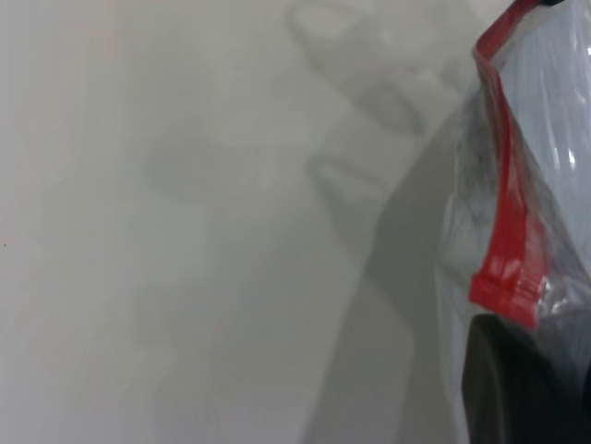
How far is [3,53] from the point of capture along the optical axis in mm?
344

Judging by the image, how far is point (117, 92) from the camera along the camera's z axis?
340 millimetres

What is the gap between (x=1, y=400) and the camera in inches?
9.91

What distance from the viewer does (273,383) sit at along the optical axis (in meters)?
0.269

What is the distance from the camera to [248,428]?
25.9cm

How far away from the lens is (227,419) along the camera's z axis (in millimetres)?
260

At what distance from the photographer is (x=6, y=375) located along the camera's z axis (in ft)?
0.845

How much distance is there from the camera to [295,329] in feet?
0.924
